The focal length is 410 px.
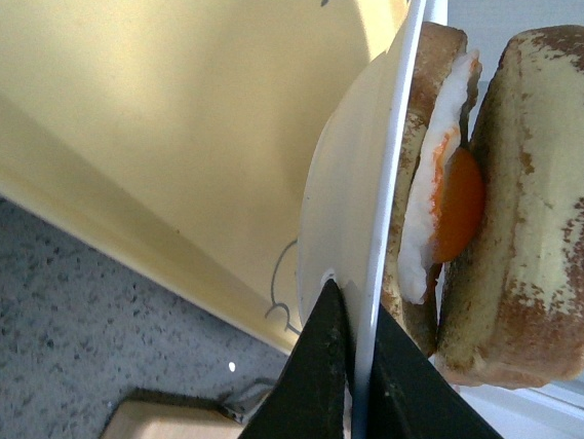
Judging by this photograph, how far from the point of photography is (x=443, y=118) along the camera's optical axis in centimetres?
11.1

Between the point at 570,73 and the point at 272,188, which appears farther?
the point at 272,188

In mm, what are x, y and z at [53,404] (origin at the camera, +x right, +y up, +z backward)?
(-69, -54, -120)

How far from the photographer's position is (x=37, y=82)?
97 mm

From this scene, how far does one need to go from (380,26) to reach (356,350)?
236 mm

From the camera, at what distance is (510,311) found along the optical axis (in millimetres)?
92

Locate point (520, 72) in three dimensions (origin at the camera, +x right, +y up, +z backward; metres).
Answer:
(0.062, 0.040, -0.109)

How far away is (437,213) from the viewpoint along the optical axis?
0.110 m

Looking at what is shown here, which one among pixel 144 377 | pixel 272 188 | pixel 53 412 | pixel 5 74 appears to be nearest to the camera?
pixel 5 74

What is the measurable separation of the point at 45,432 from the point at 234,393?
9.2cm

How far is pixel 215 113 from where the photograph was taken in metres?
0.149

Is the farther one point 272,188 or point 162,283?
point 272,188

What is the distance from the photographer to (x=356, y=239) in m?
0.081

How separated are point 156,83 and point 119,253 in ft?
0.172

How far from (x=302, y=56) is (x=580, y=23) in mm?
198

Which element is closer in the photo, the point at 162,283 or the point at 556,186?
the point at 556,186

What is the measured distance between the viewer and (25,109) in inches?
3.74

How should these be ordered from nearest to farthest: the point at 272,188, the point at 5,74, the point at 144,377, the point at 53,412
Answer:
1. the point at 5,74
2. the point at 53,412
3. the point at 144,377
4. the point at 272,188

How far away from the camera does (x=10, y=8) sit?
9.0cm

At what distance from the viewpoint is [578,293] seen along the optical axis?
0.283 feet

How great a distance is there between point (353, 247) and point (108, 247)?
0.240ft

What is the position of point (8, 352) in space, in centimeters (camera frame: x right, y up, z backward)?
(-7.3, -3.4, -10.7)

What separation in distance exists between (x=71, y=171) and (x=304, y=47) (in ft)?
0.411
